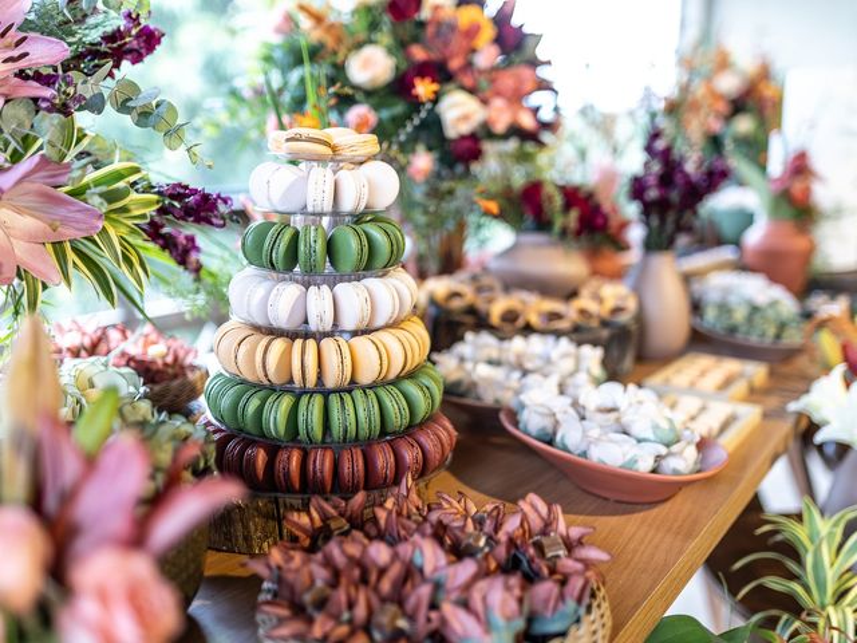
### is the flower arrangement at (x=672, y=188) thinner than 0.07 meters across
no

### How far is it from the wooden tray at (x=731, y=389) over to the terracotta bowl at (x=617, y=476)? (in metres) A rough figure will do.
0.5

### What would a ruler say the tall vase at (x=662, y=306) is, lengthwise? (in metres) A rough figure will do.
0.2

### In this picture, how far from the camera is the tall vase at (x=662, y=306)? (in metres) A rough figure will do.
2.1

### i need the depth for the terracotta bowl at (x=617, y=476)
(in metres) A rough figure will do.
1.5

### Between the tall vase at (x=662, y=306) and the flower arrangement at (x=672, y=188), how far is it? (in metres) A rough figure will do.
0.2

